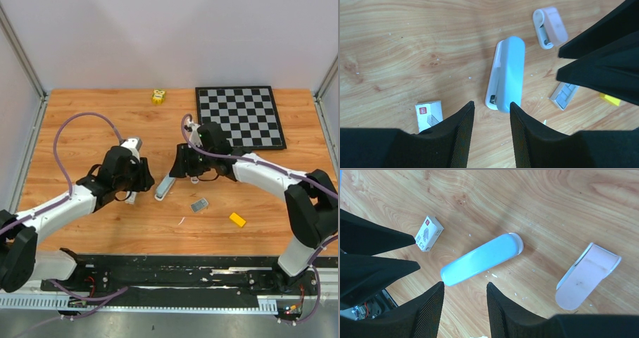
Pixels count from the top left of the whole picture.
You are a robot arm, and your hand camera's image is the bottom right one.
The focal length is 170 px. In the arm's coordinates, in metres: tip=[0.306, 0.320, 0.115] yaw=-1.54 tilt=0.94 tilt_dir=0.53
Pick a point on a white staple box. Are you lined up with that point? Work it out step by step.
White staple box: pixel (429, 233)
Where the gripper would land if it went straight down: (506, 272)
Error right in the picture ≈ -0.126 m
Error up in the picture ≈ 0.058 m
Picture right, in the arm's axes = (cos(yaw), sin(yaw)) = (cos(-1.54), sin(-1.54)) = (0.031, -1.000)
Picture up, in the arm's axes = (-sin(yaw), cos(yaw)) = (1.000, 0.031)
Move = error right · picture right + error up · picture up = -0.126 · (0.031, -1.000) + 0.058 · (1.000, 0.031) = (0.054, 0.128) m
Goal = tip + move = (0.306, 0.320) + (0.054, 0.128) = (0.360, 0.448) m
Distance to move = √(0.054² + 0.128²) = 0.139 m
Lined up (within 0.02 m)? 0.139 ≥ 0.02, so no
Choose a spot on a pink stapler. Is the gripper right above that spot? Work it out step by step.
Pink stapler: pixel (587, 276)
Where the gripper would land if it went straight down: (506, 272)
Error right in the picture ≈ 0.090 m
Error up in the picture ≈ 0.007 m, after correcting for the viewing angle (in raw pixels, the point is below the landing spot)
Picture right, in the arm's axes = (cos(yaw), sin(yaw)) = (cos(-1.54), sin(-1.54)) = (0.031, -1.000)
Picture up, in the arm's axes = (-sin(yaw), cos(yaw)) = (1.000, 0.031)
Move = error right · picture right + error up · picture up = 0.090 · (0.031, -1.000) + 0.007 · (1.000, 0.031) = (0.010, -0.090) m
Goal = tip + move = (0.306, 0.320) + (0.010, -0.090) = (0.316, 0.230) m
Distance to move = √(0.010² + (-0.090)²) = 0.091 m
Lined up (within 0.02 m)? 0.091 ≥ 0.02, so no
